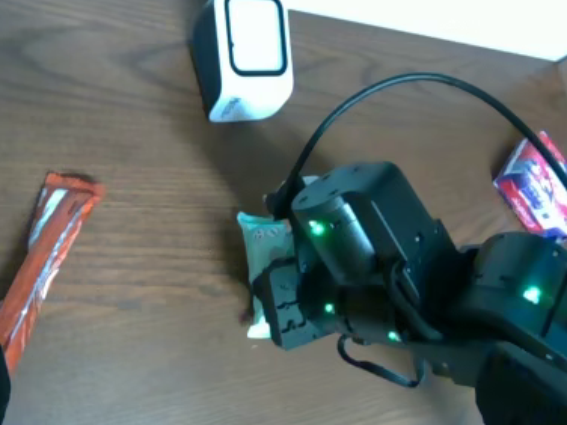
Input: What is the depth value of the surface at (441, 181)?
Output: From the lens, the surface at (441, 181) is about 715 mm away.
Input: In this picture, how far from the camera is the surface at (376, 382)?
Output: In camera coordinates, the surface at (376, 382) has a depth of 556 mm.
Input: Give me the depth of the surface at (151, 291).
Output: Along the camera's viewing axis, the surface at (151, 291) is 441 mm out.
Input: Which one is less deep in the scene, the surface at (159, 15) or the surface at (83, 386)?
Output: Comparing the surface at (159, 15) and the surface at (83, 386), the smaller distance from the camera belongs to the surface at (83, 386).
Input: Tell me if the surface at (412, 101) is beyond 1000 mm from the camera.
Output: Nope.
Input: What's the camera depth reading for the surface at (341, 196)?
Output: The camera sees the surface at (341, 196) at a depth of 287 mm.
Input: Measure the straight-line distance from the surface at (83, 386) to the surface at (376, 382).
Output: As the crow flies, the surface at (83, 386) to the surface at (376, 382) is 315 mm.
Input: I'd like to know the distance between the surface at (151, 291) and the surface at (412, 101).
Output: A straight line from the surface at (151, 291) to the surface at (412, 101) would be 482 mm long.
